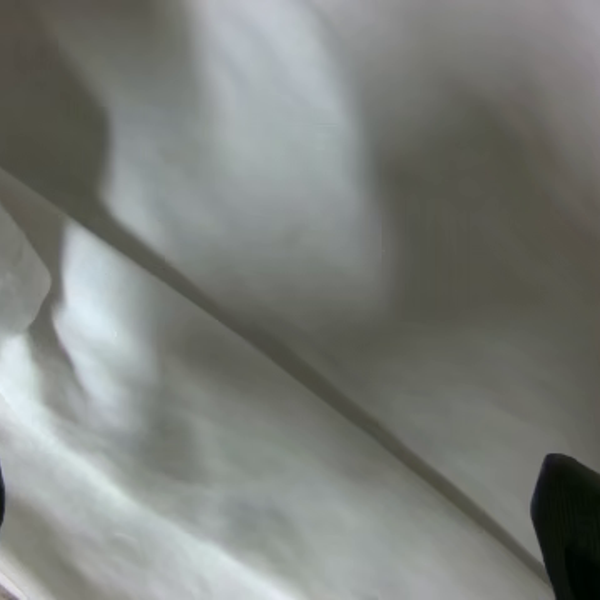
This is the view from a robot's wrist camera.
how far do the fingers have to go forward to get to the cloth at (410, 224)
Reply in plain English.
That'd be 10.9 centimeters.
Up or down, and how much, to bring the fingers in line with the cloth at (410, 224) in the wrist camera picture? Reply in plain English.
Estimate: 1.7 centimeters up.
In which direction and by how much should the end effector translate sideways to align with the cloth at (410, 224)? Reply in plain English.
It's 4.9 centimeters to the right.
